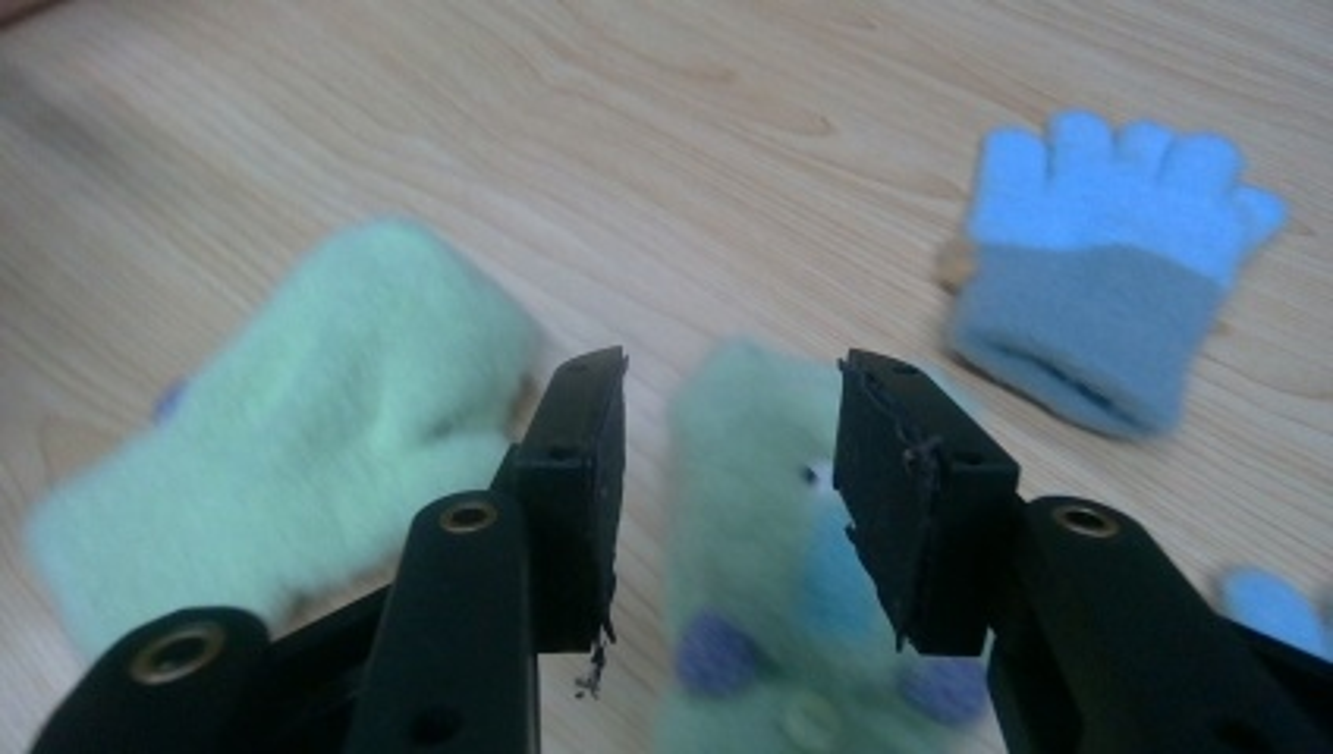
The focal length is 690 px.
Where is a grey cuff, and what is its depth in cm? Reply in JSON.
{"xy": [1079, 325], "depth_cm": 17.6}
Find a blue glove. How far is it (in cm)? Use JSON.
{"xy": [1117, 227], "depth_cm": 20.2}
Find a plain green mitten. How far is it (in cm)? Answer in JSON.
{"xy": [334, 422], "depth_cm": 15.1}
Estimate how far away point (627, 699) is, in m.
0.145
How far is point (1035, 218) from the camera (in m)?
0.207
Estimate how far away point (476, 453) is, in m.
0.151
